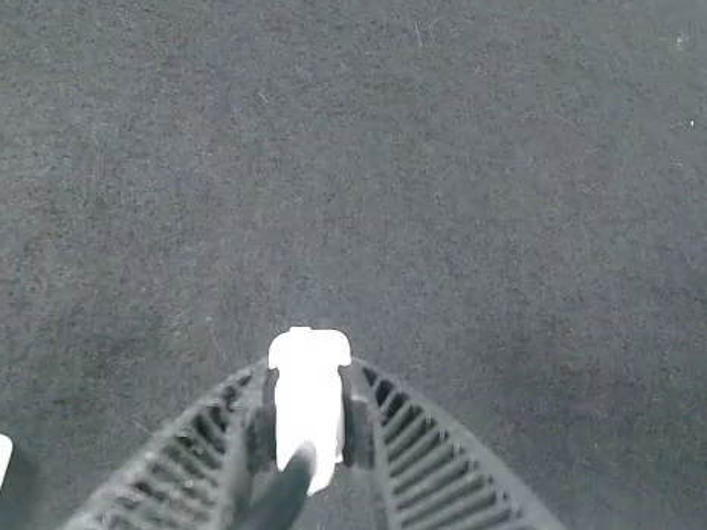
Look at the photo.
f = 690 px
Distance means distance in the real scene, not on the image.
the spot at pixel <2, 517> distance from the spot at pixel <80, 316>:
6.1 cm
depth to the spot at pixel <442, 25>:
26.2 cm
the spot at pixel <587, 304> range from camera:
22.3 cm
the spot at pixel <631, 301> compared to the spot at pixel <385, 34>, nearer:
The spot at pixel <631, 301>
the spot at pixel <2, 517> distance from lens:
19.6 cm
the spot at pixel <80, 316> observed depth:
21.8 cm
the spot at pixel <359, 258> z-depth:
22.7 cm
